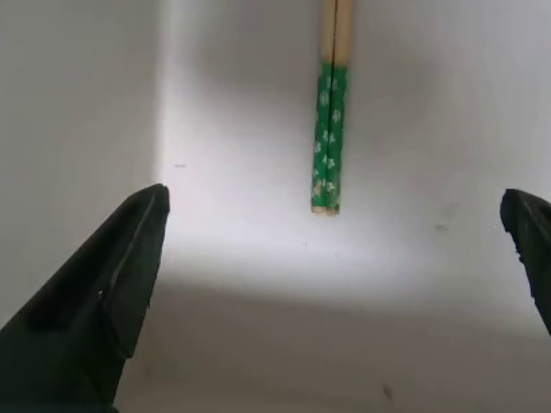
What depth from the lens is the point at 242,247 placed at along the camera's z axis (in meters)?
0.244

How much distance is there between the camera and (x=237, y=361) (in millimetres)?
254

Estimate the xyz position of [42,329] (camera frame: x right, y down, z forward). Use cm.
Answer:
(-3.9, 2.1, 7.7)

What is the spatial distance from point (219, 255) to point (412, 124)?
0.124 m

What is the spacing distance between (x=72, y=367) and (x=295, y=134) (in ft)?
0.571

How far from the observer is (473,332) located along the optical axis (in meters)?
0.226

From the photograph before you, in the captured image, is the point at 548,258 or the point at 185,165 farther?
the point at 185,165

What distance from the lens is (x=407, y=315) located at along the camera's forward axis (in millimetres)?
231

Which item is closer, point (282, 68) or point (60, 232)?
point (60, 232)

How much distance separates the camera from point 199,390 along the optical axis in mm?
250

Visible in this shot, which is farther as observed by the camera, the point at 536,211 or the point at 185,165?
the point at 185,165

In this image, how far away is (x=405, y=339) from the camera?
233 millimetres

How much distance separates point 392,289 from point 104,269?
17.5 centimetres

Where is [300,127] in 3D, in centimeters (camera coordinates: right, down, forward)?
(1.3, -4.1, 22.8)

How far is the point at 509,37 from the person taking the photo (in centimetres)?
20.4

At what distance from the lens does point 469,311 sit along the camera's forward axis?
224 millimetres

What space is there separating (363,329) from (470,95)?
0.134m

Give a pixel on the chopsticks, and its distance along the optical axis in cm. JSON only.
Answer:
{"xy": [332, 104], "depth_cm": 22.0}
